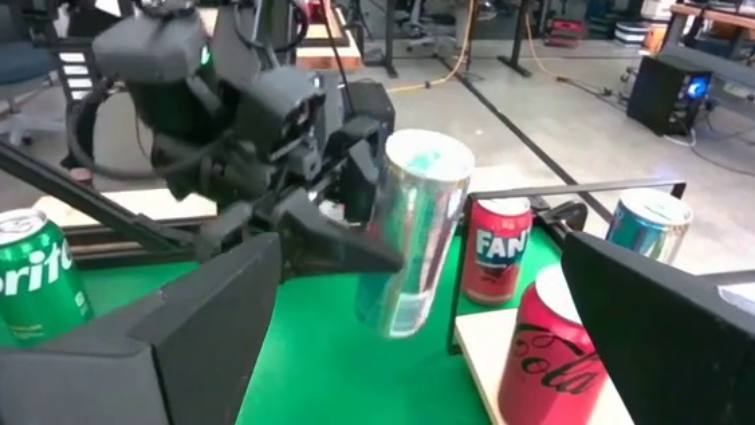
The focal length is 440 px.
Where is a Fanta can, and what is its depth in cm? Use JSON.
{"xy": [496, 248], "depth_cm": 44.6}
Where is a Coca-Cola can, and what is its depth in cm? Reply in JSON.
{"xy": [561, 351], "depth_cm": 26.1}
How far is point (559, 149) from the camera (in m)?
2.86
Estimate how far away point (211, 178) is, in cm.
30.1
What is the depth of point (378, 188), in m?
0.26
